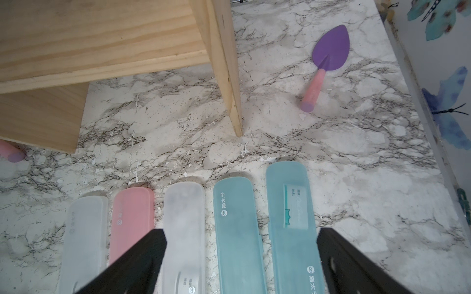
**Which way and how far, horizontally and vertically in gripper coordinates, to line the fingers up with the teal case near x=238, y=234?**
0.1 centimetres right and 17.1 centimetres down

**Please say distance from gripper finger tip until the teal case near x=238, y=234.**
approx 21.6 centimetres

